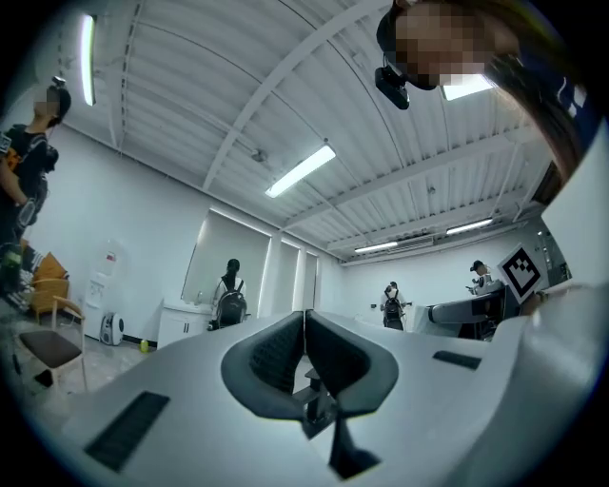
**Depth ordering question: the point at 225,165 in front of the point at 376,211 relative to the camera?**
Yes

**Depth ordering question: the point at 298,301 in front of the point at 191,220 relative to the camera?**
No

**Depth ordering question: the point at 389,184 in front of the point at 323,186 relative to the camera?**
Yes

**Using depth, how far is the point at 225,165 from the point at 323,186? Roughly is fine. Write numbers in words.**
One hundred eighty-one centimetres

**Give me the depth of the point at 190,282. Roughly is fine. Write numbers in words.**
Two hundred twenty-four centimetres

